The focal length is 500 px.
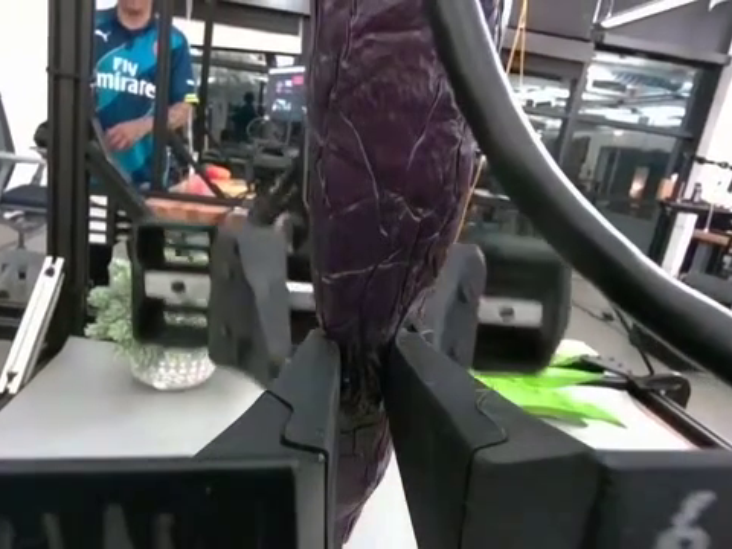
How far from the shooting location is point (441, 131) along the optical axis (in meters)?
0.086

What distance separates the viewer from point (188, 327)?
0.713 ft

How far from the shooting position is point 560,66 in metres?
4.433

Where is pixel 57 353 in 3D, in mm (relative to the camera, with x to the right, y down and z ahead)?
(-352, 90, 538)

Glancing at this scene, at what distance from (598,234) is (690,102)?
5.447 metres

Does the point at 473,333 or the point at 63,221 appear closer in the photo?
the point at 473,333

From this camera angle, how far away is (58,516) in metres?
0.033

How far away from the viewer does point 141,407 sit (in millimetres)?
461

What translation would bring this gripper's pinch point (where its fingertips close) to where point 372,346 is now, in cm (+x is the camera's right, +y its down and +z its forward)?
(0.0, -0.3, -1.2)

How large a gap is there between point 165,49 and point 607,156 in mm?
4223

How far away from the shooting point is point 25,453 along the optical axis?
14.65 inches

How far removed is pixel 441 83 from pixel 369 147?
1.6cm

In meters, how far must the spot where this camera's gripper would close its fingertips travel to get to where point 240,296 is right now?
0.081

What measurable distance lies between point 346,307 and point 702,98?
5.485 m

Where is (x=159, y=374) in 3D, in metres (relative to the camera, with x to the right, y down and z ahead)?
(-0.203, 0.098, 0.473)

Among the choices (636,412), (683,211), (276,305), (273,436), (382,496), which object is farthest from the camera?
(683,211)

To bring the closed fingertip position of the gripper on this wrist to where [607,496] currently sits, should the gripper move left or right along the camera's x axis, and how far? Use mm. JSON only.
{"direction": "right", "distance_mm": 17}

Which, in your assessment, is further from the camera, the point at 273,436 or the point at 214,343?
the point at 214,343

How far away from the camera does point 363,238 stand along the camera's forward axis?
0.091 metres

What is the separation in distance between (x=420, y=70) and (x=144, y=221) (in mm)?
157

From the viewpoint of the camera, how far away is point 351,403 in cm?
10.2

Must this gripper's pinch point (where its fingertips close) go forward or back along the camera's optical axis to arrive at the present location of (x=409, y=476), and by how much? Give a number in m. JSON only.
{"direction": "back", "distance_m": 0.022}

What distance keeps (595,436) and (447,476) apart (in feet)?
1.833

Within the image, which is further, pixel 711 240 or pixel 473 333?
pixel 711 240

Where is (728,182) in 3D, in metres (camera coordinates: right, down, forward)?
(2.560, -0.655, 3.707)

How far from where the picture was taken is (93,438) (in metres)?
0.405

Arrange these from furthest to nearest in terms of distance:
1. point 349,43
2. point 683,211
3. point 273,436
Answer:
point 683,211 > point 349,43 > point 273,436
